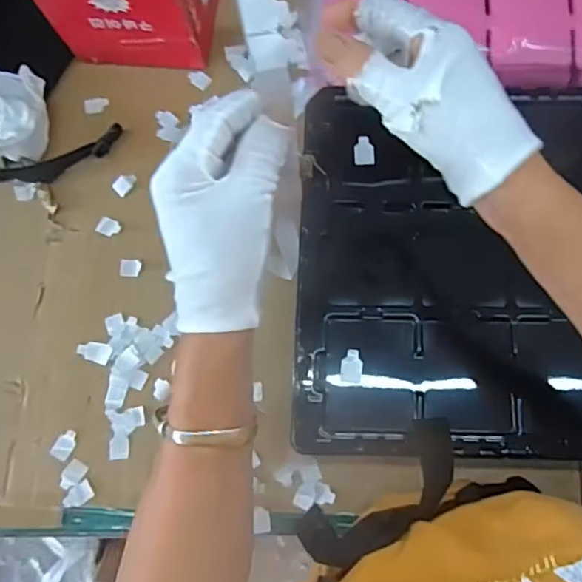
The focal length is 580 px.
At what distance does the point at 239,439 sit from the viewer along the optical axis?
348 mm

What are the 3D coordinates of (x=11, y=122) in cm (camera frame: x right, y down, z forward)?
(-29.3, -18.0, 63.9)

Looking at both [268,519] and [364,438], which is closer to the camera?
[364,438]

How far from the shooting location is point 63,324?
0.63 meters

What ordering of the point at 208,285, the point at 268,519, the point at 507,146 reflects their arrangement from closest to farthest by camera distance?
the point at 507,146, the point at 208,285, the point at 268,519

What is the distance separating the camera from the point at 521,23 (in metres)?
0.52

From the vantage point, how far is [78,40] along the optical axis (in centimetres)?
63.5

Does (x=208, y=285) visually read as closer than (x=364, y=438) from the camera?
Yes

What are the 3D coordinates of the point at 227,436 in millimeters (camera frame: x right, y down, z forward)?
(-34, 81, 343)

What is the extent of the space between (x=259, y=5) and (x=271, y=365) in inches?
14.84

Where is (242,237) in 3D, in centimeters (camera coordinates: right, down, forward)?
(-2.4, -2.8, 30.7)

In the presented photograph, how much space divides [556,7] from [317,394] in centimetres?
42.4

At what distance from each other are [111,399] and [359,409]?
0.866 ft

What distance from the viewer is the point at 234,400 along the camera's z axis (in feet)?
1.12

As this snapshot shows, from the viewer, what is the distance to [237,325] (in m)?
0.32

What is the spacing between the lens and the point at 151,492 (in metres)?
0.35

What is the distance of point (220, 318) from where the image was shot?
1.041 ft

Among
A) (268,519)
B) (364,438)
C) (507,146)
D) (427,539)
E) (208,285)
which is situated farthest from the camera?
(268,519)

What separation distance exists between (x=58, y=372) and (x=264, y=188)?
40.7 cm

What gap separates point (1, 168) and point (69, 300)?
0.16 meters

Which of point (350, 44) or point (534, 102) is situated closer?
point (350, 44)

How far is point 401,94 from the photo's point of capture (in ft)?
0.90

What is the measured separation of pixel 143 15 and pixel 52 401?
0.40 meters
